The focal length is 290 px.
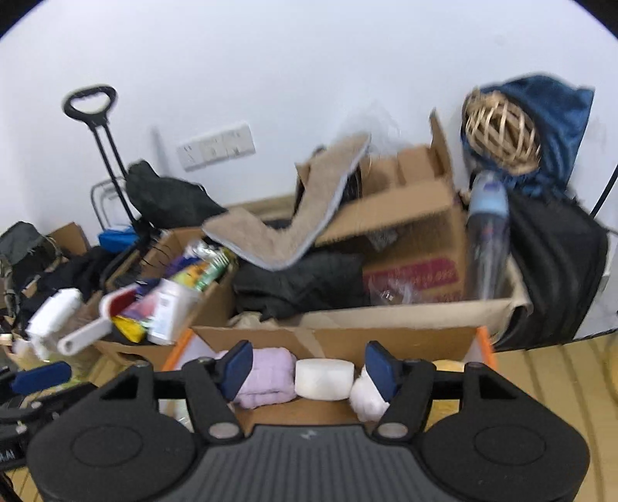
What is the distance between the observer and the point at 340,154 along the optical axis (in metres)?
0.477

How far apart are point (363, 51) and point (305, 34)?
0.495ft

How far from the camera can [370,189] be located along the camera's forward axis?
1.980 feet

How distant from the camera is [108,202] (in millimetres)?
905

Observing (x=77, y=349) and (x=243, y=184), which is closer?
(x=77, y=349)

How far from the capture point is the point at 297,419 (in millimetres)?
272

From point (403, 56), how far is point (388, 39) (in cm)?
5.9

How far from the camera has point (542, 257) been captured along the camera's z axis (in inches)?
10.47

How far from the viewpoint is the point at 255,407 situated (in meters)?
0.289

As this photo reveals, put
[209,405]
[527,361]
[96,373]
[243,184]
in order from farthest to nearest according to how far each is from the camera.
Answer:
[243,184]
[96,373]
[527,361]
[209,405]

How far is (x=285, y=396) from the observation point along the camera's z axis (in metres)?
0.279

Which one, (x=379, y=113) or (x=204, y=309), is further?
(x=379, y=113)

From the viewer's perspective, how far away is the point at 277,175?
2.547 feet

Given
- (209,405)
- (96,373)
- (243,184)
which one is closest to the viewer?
(209,405)

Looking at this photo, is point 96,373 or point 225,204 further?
point 225,204

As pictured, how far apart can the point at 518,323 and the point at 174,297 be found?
42.6cm

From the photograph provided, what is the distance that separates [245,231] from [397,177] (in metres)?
0.364

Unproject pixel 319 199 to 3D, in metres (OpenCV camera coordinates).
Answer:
(0.015, -0.122, 0.432)

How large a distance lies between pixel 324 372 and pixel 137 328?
260 millimetres

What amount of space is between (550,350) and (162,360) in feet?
1.608

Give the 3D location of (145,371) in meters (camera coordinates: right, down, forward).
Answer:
(-0.052, 0.029, 0.077)

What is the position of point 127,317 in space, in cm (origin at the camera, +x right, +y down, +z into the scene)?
(-26.6, 5.6, 35.8)

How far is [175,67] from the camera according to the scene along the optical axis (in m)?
0.593
